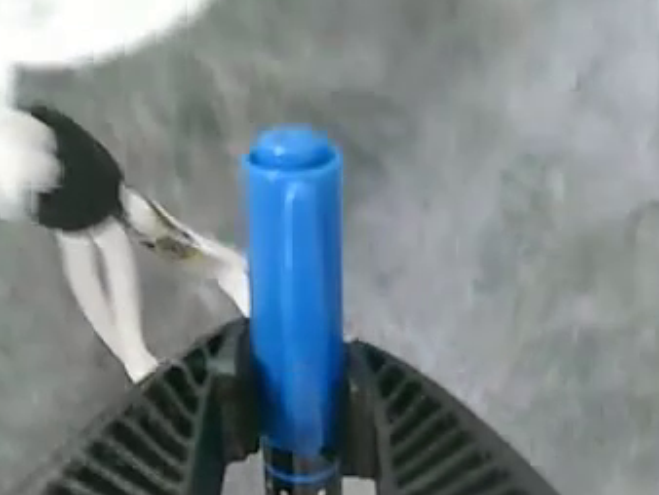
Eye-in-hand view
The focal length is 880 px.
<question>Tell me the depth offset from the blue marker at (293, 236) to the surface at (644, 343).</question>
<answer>10.5 cm</answer>
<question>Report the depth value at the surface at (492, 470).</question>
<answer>10.3 cm</answer>
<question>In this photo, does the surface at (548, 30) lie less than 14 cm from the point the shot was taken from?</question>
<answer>No</answer>
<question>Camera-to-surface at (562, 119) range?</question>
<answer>22.4 cm</answer>
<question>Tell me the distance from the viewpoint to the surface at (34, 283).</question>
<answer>23.3 cm</answer>
